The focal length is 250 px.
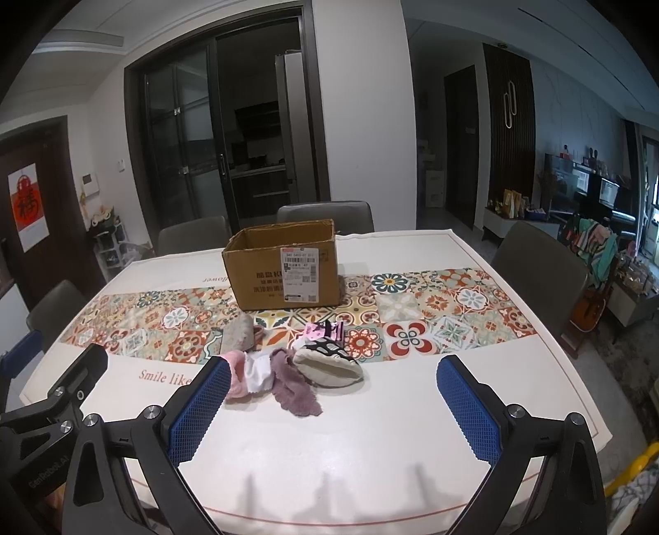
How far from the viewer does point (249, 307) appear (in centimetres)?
54.6

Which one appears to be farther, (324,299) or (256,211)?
(256,211)

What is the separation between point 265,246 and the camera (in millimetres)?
620

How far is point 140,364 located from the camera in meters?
0.414

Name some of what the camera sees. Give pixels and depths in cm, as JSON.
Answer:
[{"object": "patterned tile runner", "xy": [433, 312], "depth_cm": 49.8}, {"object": "pink packet", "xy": [323, 330], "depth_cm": 44.3}, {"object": "beige patterned slipper", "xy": [329, 364], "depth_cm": 34.6}, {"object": "white table", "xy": [370, 452], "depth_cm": 27.3}]

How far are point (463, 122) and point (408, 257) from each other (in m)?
2.925

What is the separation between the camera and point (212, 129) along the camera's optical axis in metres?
1.400

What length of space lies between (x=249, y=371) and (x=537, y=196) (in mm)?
3283

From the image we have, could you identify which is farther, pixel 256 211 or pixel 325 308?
pixel 256 211

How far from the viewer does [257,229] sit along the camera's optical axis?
59.7cm

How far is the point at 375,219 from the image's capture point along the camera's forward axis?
169.0cm

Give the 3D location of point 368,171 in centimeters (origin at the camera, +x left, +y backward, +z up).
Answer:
(-22.3, -151.5, 71.9)

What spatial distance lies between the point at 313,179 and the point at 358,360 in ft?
5.042

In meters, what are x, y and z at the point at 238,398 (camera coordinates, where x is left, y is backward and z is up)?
(0.152, -0.359, -0.184)

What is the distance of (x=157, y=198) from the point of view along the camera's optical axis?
5.460 ft

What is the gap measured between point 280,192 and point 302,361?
3423 millimetres

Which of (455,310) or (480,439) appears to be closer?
(480,439)

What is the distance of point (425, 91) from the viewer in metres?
2.821
